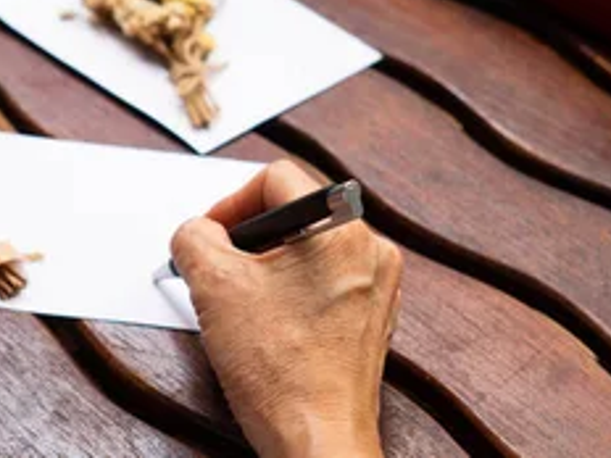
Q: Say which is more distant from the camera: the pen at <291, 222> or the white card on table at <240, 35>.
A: My answer is the white card on table.
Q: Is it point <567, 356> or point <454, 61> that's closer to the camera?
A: point <567, 356>
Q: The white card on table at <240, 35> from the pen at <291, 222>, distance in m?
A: Best guess: 0.219 metres.
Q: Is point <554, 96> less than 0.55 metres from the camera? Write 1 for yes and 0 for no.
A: 0
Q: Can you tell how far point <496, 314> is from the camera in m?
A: About 1.041 metres.
